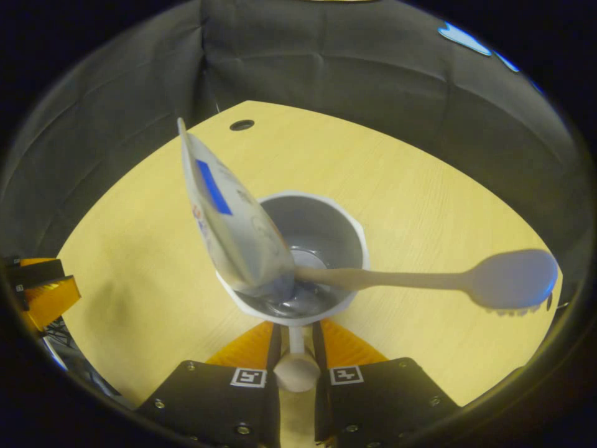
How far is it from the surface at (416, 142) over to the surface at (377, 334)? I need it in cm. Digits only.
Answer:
42.1
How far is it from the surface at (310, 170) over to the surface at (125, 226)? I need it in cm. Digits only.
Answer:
30.9
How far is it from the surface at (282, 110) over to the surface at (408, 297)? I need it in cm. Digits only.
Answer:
48.0
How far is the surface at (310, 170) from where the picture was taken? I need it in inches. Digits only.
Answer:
10.8
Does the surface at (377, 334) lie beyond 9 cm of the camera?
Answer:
yes
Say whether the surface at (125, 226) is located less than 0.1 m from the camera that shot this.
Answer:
no
